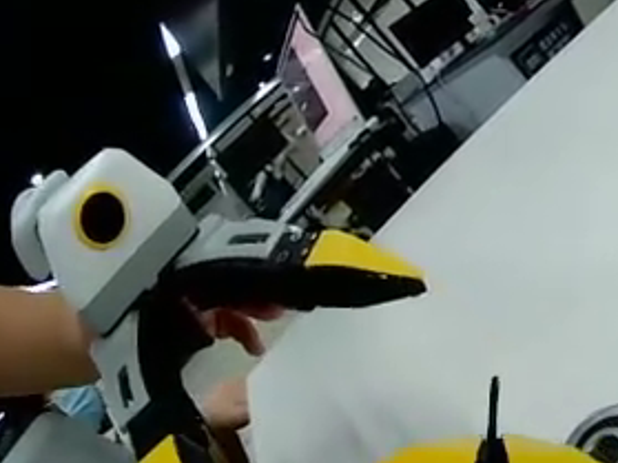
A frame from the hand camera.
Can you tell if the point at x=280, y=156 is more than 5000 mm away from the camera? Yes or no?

no

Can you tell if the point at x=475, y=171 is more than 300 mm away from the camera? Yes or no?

yes

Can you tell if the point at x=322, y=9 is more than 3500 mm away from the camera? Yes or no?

yes

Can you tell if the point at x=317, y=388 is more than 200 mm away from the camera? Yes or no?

yes

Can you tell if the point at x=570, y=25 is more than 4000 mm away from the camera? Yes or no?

no

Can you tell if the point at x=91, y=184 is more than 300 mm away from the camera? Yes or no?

no

